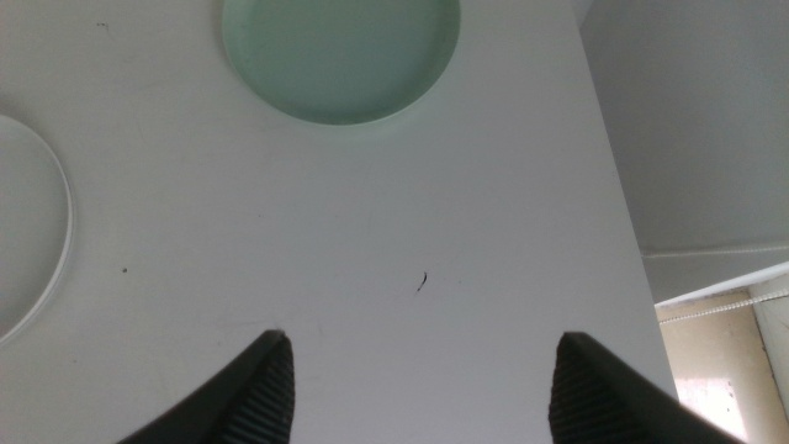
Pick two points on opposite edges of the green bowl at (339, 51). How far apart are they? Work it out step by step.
True span ≈ 17.2 cm
Edge pixels: (229, 62), (448, 62)
Span in pixels = 448 − 229 = 219 px
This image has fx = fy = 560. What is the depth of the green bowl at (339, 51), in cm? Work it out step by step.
Distance = focal length × true span / span in pixels = 560 × 17.2 / 219 = 44.0 cm
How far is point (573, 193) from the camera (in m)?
0.415
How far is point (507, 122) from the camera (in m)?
0.435
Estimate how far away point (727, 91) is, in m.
0.504
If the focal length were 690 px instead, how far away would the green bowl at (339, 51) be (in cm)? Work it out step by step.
Distance = focal length × true span / span in pixels = 690 × 17.2 / 219 = 54.2 cm
